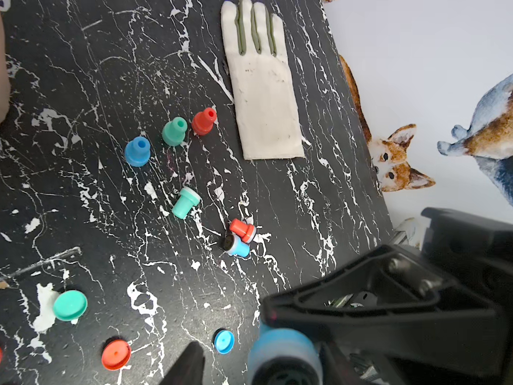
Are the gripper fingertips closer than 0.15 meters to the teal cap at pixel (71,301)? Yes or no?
no
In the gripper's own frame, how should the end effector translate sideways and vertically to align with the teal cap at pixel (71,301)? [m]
left by 0.186; down by 0.090
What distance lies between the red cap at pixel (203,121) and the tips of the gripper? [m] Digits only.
0.284
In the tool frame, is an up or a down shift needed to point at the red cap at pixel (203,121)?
up
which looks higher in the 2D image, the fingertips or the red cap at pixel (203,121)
the red cap at pixel (203,121)
